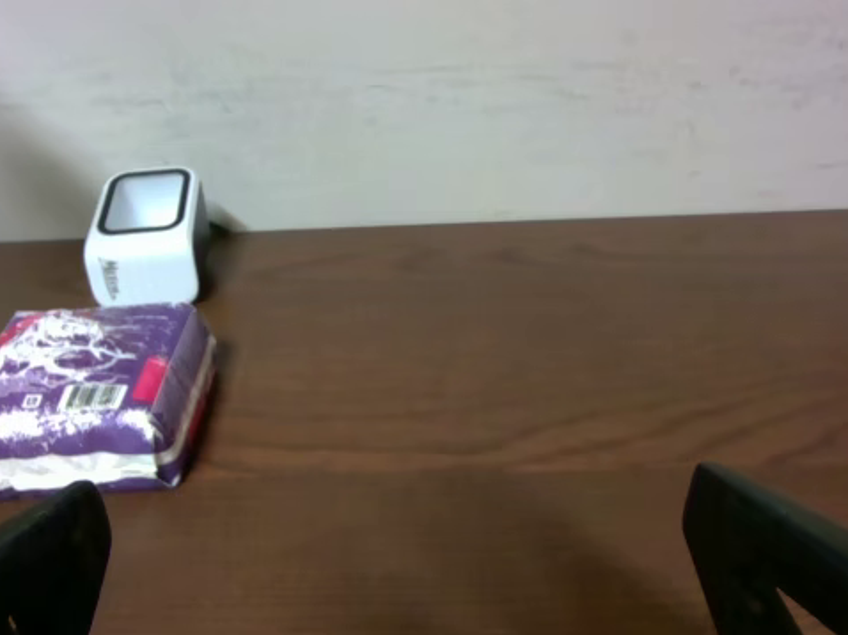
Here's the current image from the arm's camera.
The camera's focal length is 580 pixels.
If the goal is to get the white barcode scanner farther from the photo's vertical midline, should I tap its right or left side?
Right
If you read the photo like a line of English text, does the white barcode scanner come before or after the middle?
Before
